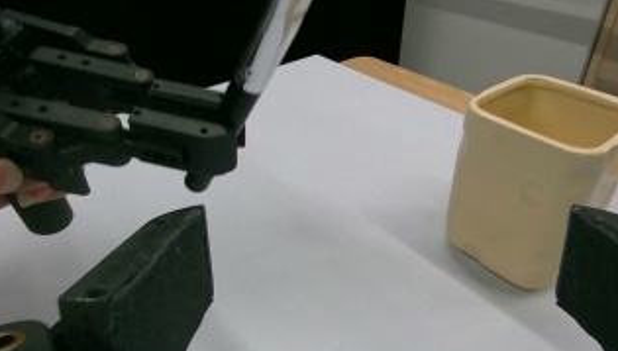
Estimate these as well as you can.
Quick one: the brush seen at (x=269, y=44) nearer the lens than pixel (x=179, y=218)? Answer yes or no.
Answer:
no
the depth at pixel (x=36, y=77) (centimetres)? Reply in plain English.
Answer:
Approximately 19.4 centimetres.
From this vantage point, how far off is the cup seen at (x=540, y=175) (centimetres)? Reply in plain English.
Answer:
Around 21.4 centimetres.
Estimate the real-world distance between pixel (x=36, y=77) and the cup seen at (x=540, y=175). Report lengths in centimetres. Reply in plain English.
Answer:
Around 24.1 centimetres.
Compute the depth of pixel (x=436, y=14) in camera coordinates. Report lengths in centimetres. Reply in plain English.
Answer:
Estimated at 165.7 centimetres.
